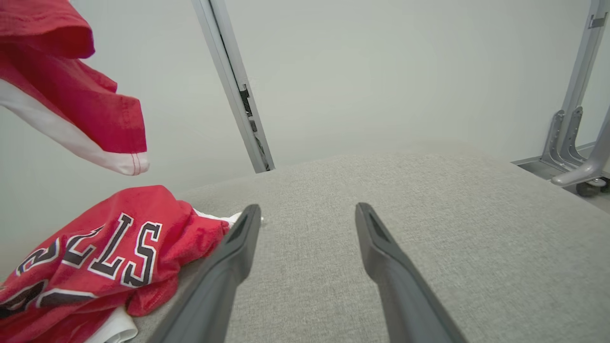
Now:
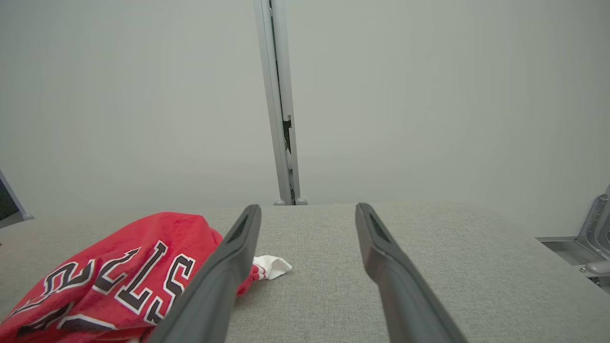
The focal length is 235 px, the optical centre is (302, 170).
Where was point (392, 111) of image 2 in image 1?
[347, 64]
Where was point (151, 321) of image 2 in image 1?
[129, 284]
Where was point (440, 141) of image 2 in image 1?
[398, 87]
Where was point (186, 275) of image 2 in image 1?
[155, 238]
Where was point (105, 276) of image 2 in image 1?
[72, 250]
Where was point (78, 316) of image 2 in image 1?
[54, 290]
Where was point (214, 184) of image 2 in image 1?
[186, 172]
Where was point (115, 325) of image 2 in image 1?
[93, 293]
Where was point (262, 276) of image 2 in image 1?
hidden
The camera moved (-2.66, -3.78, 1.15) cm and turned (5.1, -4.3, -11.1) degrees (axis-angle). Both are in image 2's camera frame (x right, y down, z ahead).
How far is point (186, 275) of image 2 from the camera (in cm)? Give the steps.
Match in image 1: (155, 238)
Lens distortion: small
With the camera's turn undone = (155, 238) rotated by (-5.1, 4.3, 11.1) degrees = (163, 230)
Parallax in y = 230 − 275 = -45 px
Pixels from centre = 230 − 170 = 60 px
Depth = (focal length × move down − pixels from centre × move ahead) / parallax = (235 × (-3.78) − 60 × 1.15) / (-45) = (-888.3 − 69) / (-45) = -957.3 / (-45) = 21.3 cm
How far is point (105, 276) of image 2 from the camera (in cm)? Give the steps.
Match in image 1: (72, 250)
Lens distortion: too large to triangulate
Depth ≈ 18.0 cm
